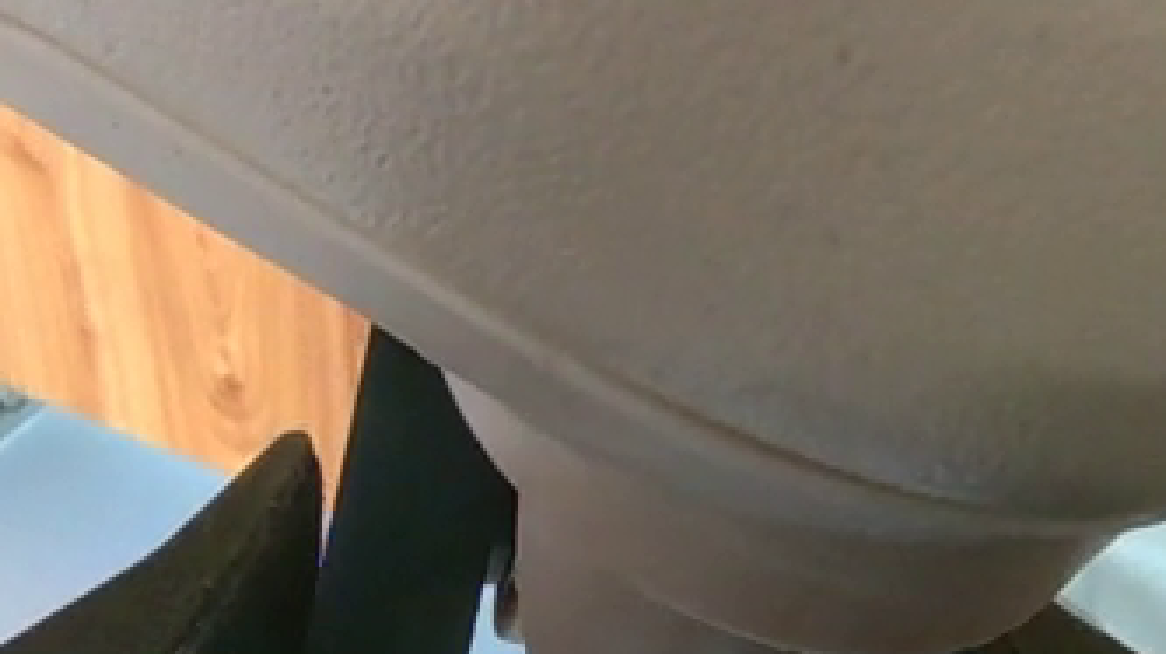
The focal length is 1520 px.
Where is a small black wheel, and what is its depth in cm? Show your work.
Pixel: (404, 568)
Edge pixels: (322, 554), (483, 587)
Size in the image = √((483 − 322)² + (587 − 554)²) = 164 px
Actual size ≈ 1.2 cm
Depth = focal length × actual size ÷ size in the image = 1520 × 1.2 ÷ 164 = 11.1 cm
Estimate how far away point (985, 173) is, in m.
0.060
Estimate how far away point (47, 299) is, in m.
0.467
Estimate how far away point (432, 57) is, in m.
0.061
